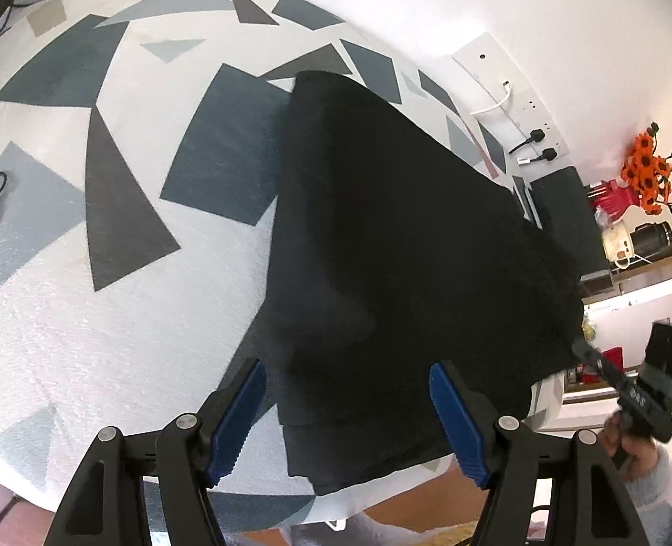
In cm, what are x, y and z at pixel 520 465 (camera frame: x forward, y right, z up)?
(5.2, 4.7, -4.9)

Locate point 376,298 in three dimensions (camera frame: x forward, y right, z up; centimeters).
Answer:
(18.6, 2.6, -1.6)

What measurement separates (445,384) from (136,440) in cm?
10.8

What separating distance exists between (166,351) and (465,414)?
0.442 ft

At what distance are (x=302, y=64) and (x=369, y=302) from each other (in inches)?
9.63

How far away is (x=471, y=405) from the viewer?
3.19 inches

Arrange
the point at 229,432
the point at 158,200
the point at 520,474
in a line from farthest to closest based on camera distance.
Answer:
1. the point at 158,200
2. the point at 229,432
3. the point at 520,474

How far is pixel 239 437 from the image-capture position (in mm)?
81

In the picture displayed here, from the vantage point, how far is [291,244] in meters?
0.172

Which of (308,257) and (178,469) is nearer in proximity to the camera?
(178,469)

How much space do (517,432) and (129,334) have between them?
16.5 centimetres

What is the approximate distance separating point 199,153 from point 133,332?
11.7 centimetres

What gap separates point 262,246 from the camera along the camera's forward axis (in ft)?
0.565

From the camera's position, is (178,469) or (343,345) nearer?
(178,469)

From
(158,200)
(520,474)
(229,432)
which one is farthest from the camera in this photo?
(158,200)

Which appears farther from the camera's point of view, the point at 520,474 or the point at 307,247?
the point at 307,247

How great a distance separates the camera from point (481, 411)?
0.078 metres

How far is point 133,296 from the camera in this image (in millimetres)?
123

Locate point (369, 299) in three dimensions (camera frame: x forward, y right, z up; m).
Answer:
(0.182, 0.021, -0.017)

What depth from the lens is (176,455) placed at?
5.7 centimetres

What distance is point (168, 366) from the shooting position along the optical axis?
0.407 ft

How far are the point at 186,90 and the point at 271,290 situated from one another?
0.166 meters

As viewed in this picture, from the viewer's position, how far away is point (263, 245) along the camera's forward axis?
173mm
